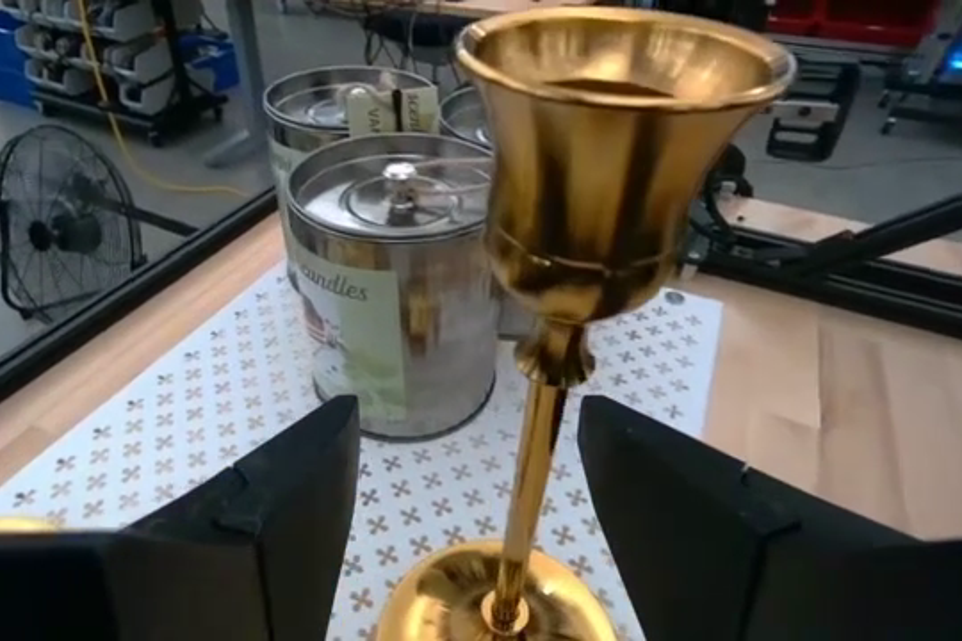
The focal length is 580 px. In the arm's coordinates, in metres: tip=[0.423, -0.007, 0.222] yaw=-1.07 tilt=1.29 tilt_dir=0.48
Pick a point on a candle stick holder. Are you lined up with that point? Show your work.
Candle stick holder: pixel (622, 161)
Spot straight below the gripper: (443, 628)
Gap right in the picture ~ 0.009 m
Gap up in the picture ~ -0.016 m (as if seen from straight overhead; perspective puts the point's pixel above the landing spot)
Picture right, in the arm's axes = (cos(yaw), sin(yaw)) = (cos(-1.07), sin(-1.07)) = (0.480, -0.877)
Picture up, in the arm's axes = (-sin(yaw), cos(yaw)) = (0.877, 0.480)
Move = gap right * picture right + gap up * picture up = 0.009 * (0.480, -0.877) + (-0.016) * (0.877, 0.480) = (-0.010, -0.016) m
Goal = tip + move = (0.423, -0.007) + (-0.010, -0.016) = (0.413, -0.023) m
Distance to move = sqrt((-0.010)**2 + (-0.016)**2) = 0.019 m
Lined up (within 0.02 m)? 0.019 < 0.02, so yes
